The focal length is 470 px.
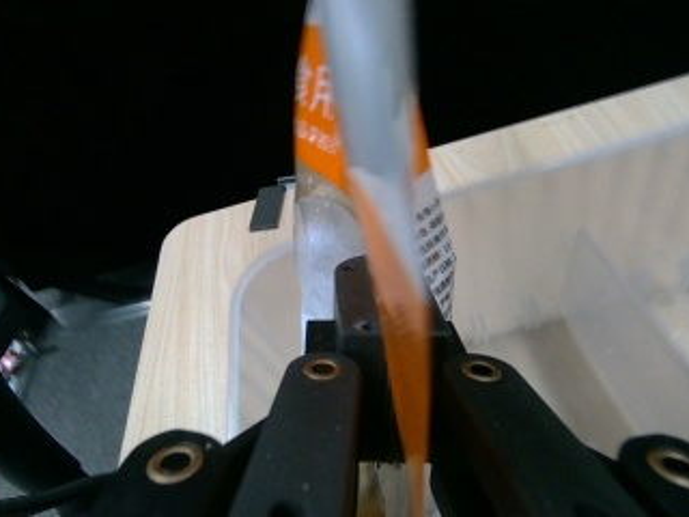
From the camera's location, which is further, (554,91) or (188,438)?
(554,91)

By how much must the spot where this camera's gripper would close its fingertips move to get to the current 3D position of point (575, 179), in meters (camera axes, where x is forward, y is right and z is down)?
(0.067, 0.083, -0.036)

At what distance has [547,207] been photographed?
0.19 meters

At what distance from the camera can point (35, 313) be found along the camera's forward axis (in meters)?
1.27

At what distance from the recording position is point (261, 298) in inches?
6.99

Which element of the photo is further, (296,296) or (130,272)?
(130,272)

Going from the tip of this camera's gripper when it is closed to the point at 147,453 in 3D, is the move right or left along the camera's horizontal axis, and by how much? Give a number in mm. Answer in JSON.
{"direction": "left", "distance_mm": 29}

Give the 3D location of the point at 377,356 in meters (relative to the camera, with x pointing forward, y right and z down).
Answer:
(0.078, 0.005, 0.016)

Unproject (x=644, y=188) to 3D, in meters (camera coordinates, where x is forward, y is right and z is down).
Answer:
(0.187, 0.118, -0.028)

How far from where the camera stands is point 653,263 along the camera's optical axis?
0.22 metres

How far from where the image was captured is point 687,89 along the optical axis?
0.32m

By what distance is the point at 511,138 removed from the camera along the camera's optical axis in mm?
333

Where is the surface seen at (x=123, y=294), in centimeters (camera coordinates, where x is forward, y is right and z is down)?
(125.0, -60.2, 9.7)

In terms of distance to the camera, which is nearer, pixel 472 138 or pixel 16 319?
pixel 16 319

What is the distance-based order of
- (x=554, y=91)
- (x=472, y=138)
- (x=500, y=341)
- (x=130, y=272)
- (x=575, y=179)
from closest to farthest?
(x=575, y=179)
(x=500, y=341)
(x=472, y=138)
(x=554, y=91)
(x=130, y=272)

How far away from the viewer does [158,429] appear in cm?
25.1

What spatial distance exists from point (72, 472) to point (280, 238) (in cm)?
32.2

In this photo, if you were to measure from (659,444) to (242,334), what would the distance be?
129mm

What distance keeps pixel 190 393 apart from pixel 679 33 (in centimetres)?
94.6

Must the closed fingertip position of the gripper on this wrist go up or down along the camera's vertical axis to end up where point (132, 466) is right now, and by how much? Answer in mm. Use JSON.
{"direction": "down", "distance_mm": 18}

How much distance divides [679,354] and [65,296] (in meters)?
1.50

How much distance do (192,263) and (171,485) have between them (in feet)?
0.96

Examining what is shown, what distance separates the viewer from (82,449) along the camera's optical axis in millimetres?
1035

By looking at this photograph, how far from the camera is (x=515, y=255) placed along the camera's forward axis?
20.2 cm

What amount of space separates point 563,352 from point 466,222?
3.52 inches

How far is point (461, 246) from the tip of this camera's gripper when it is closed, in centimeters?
9.3

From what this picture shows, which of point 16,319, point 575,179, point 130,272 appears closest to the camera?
point 575,179
